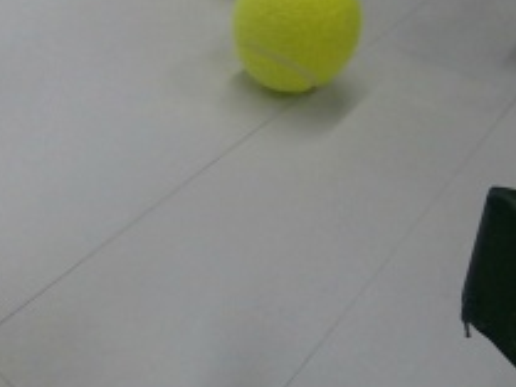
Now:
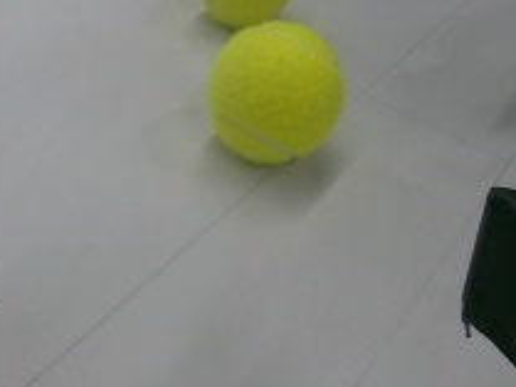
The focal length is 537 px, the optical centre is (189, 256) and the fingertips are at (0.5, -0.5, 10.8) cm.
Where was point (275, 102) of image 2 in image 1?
[296, 23]
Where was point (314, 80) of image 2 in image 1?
[333, 3]
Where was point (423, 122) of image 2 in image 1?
[436, 62]
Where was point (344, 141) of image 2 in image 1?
[361, 77]
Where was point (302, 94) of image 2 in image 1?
[322, 16]
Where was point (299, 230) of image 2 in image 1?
[317, 152]
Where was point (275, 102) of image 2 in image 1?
[297, 23]
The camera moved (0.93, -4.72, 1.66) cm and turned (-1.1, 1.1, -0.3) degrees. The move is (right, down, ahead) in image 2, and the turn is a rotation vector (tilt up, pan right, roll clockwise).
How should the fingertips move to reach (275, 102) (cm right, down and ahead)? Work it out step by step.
Same point in image 1: (296, 23)
Lens distortion: small
Without the rotation = (296, 23) rotated by (1.1, -1.1, 0.3) degrees = (287, 12)
Parallax in y = 12 − 102 = -90 px
Pixels from centre = 12 − 256 = -244 px
Depth = (focal length × move down − pixels from centre × move ahead) ÷ parallax = (537 × (-4.72) − (-244) × 1.66) ÷ (-90) = (-2534.64 − (-405.04)) ÷ (-90) = -2129.6 ÷ (-90) = 23.7 cm
Right of the camera = (x − centre x) × depth ÷ focal length = (275 − 189) × 23.7 ÷ 537 = 3.8 cm
Down from the camera = (y − centre y) × depth ÷ focal length = (102 − 256) × 23.7 ÷ 537 = -6.8 cm
From the fingertips = (right, down, depth) − fingertips = (3.8, -6.8, 23.7) − (0.5, -0.5, 10.8) = (3.3, -6.3, 12.9) cm
Would the fingertips close on that exact spot? no
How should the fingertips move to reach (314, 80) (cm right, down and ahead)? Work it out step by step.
Same point in image 1: (333, 3)
Lens distortion: small
Without the rotation = (333, 3) rotated by (1.1, -1.1, 0.3) degrees = (325, -8)
Parallax in y = -8 − 80 = -88 px
Pixels from centre = -8 − 256 = -264 px
Depth = (focal length × move down − pixels from centre × move ahead) ÷ parallax = (537 × (-4.72) − (-264) × 1.66) ÷ (-88) = (-2534.64 − (-438.24)) ÷ (-88) = -2096.4 ÷ (-88) = 23.8 cm
Right of the camera = (x − centre x) × depth ÷ focal length = (314 − 189) × 23.8 ÷ 537 = 5.5 cm
Down from the camera = (y − centre y) × depth ÷ focal length = (80 − 256) × 23.8 ÷ 537 = -7.8 cm
From the fingertips = (right, down, depth) − fingertips = (5.5, -7.8, 23.8) − (0.5, -0.5, 10.8) = (5.0, -7.3, 13.0) cm
Would the fingertips close on that exact spot? no
